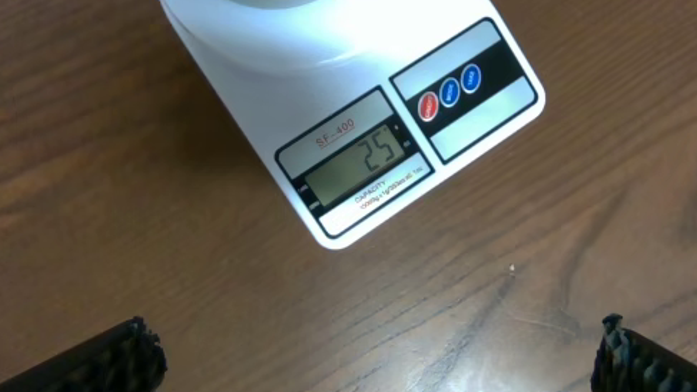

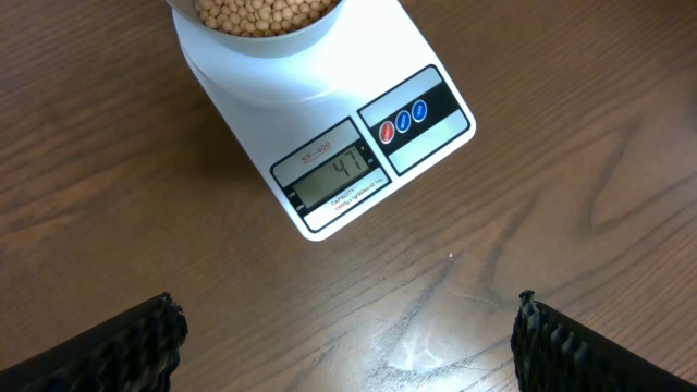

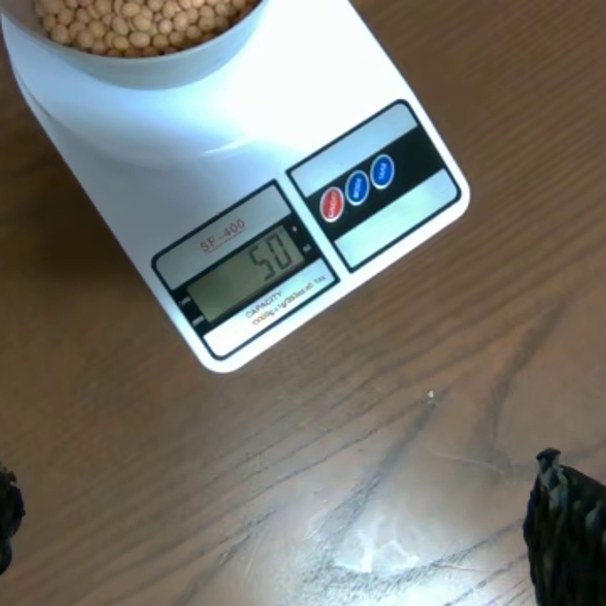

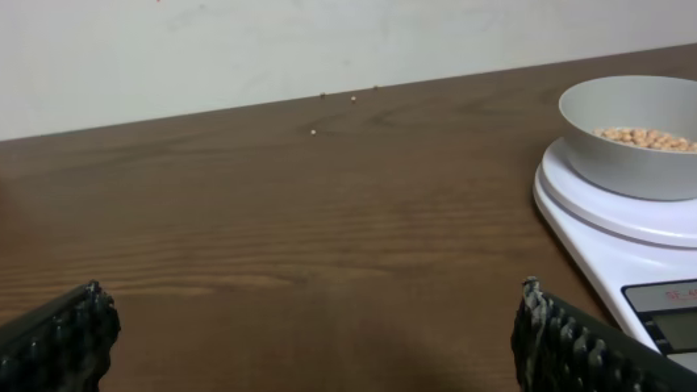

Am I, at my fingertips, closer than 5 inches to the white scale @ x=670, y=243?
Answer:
no
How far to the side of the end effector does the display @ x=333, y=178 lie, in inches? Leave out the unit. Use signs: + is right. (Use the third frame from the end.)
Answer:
-0.5
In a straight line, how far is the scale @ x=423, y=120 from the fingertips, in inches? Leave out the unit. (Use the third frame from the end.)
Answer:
7.5
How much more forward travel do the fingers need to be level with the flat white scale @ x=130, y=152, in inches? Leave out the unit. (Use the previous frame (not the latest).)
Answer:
6.5
